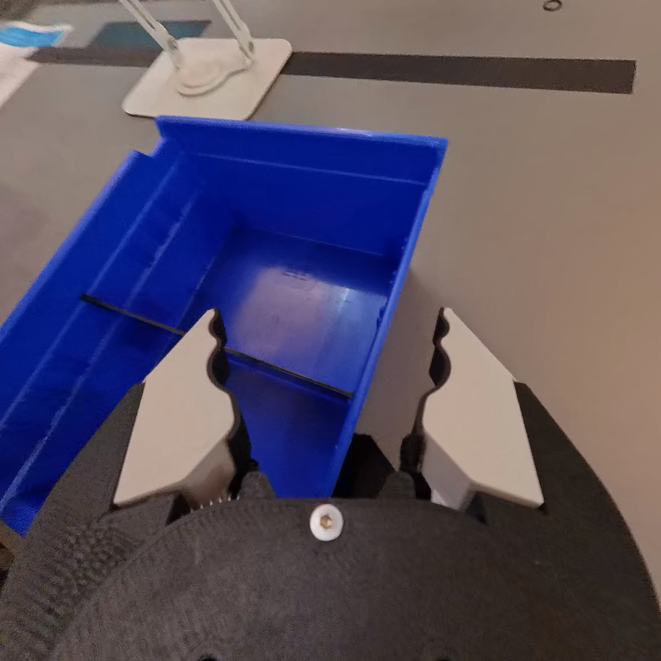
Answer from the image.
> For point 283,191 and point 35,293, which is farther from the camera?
Point 283,191
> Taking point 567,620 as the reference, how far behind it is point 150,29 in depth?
Approximately 13.3 inches
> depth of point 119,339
Approximately 8.5 inches
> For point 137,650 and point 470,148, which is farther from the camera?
Point 470,148
